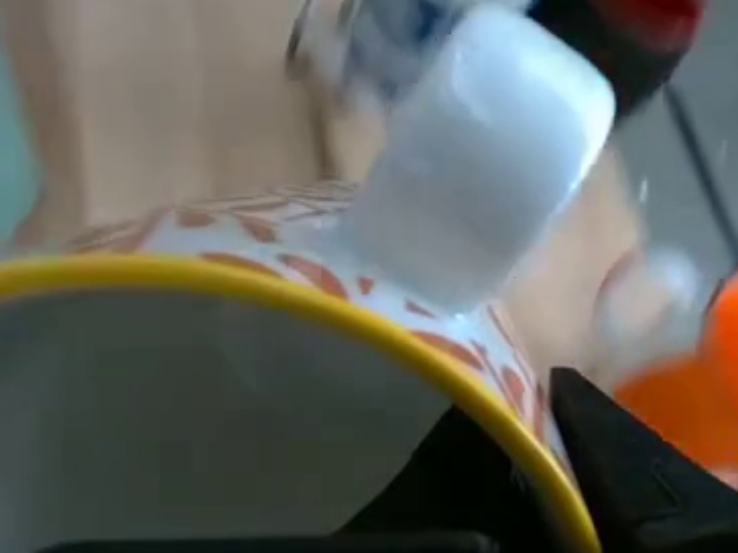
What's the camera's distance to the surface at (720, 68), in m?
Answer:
The camera is 2.046 meters from the surface at (720, 68).
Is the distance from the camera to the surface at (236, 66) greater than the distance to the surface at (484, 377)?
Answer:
yes
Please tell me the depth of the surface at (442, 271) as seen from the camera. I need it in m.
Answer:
0.088 meters or so.
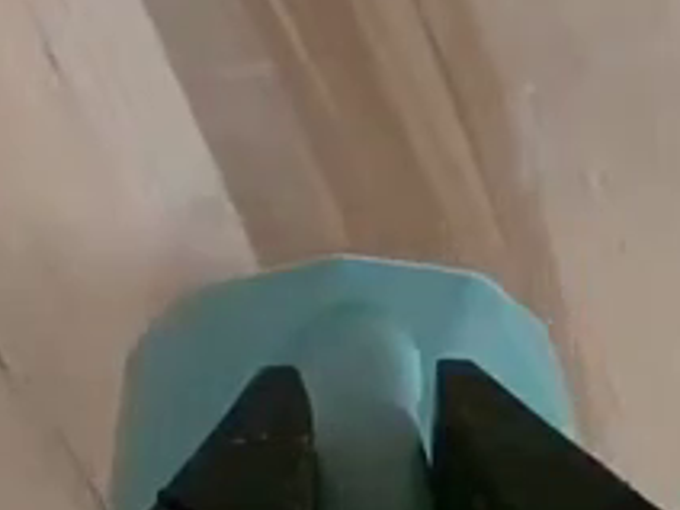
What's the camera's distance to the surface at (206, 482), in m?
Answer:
The camera is 0.076 meters from the surface at (206, 482).
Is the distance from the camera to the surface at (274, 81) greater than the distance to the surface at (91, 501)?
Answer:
no
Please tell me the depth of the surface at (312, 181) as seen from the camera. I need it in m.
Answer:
0.195 meters or so.
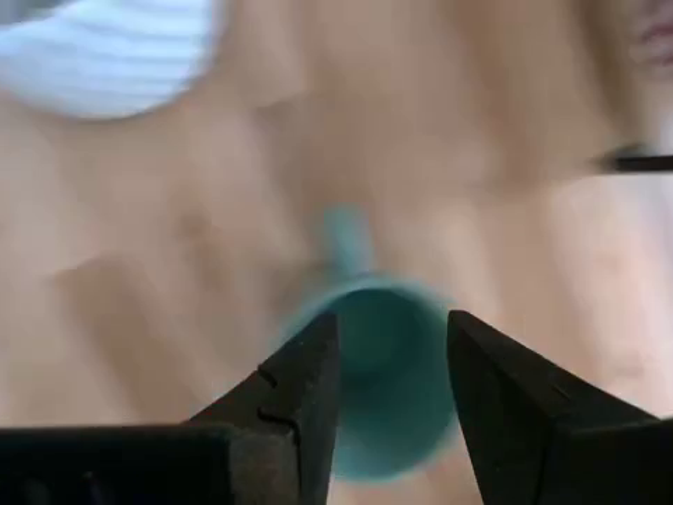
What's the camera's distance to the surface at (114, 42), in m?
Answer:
The camera is 0.198 meters from the surface at (114, 42).
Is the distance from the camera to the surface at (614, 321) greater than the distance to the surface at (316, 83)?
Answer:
yes
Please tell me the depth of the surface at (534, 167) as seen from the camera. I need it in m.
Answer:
0.287 meters or so.
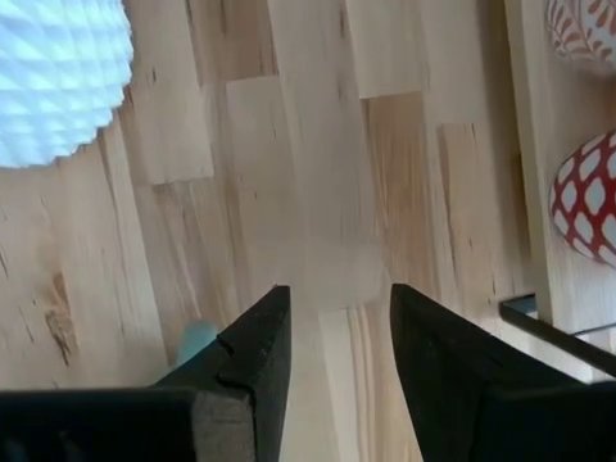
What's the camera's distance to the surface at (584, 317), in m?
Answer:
The camera is 0.223 meters from the surface at (584, 317).
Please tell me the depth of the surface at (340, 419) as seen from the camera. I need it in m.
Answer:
0.253 meters or so.
